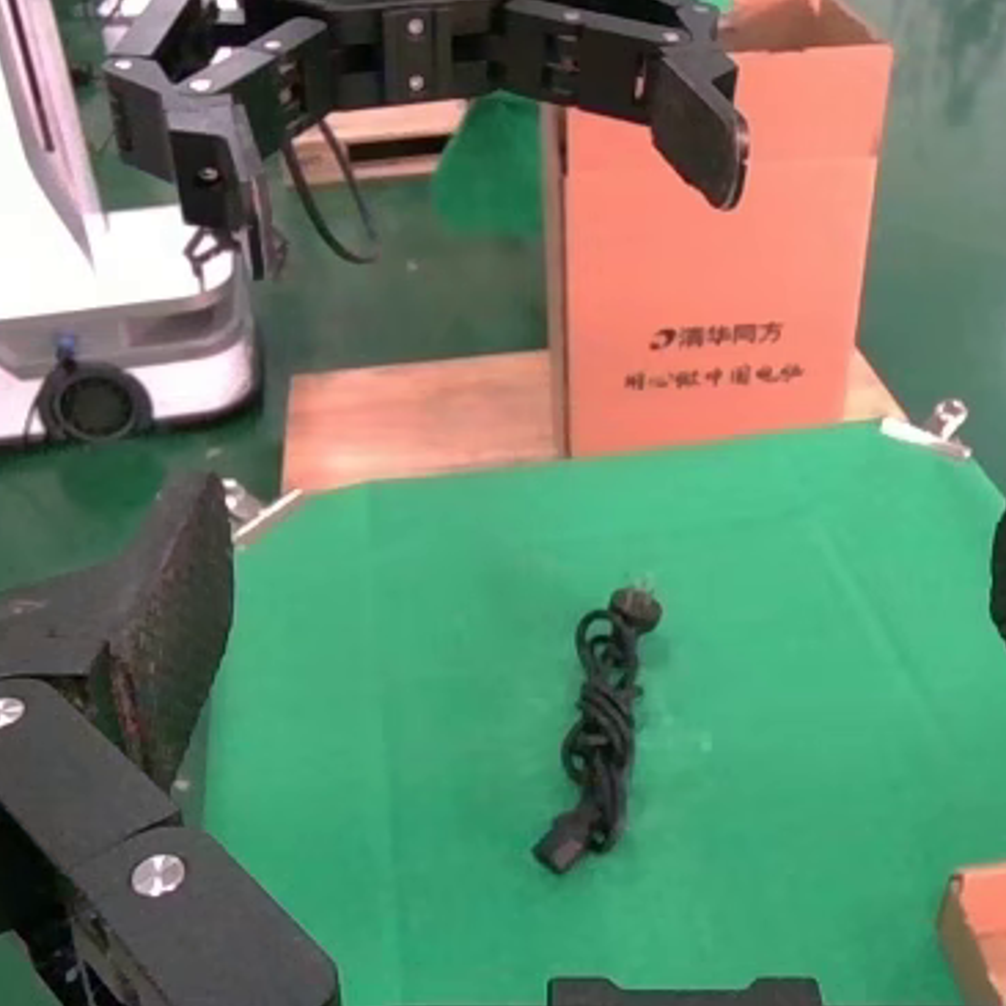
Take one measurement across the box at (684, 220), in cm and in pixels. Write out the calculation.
True size ≈ 39.3 cm
Endpoints: (547, 225), (869, 214)
Size in pixels = √((869 - 547)² + (225 - 214)²) = 322 px
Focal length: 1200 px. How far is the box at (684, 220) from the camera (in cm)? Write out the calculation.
Distance = focal length × true size / size in pixels = 1200 × 39.3 / 322 = 146.5 cm
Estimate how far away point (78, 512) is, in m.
2.022
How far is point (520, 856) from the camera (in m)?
0.655
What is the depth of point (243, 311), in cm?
212.7
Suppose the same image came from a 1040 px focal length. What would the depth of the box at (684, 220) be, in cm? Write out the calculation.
Distance = focal length × true size / size in pixels = 1040 × 39.3 / 322 = 126.9 cm
